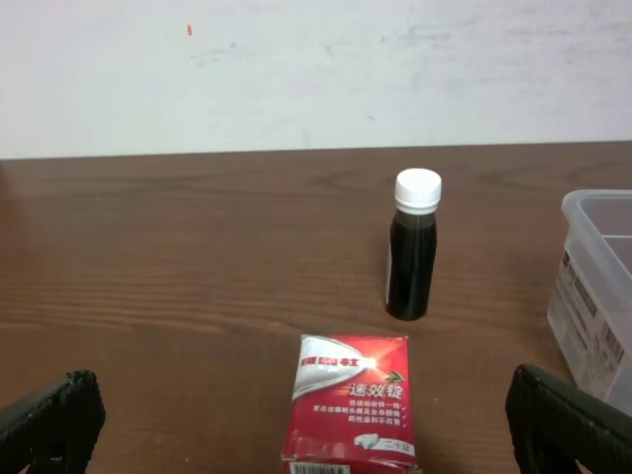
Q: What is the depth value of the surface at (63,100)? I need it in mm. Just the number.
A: 590
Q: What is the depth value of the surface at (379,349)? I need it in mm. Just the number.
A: 265
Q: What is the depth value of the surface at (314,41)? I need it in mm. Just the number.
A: 530
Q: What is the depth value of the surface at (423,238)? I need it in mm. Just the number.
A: 297
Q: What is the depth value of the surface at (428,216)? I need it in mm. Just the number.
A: 292
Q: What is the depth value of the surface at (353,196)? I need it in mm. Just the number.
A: 498
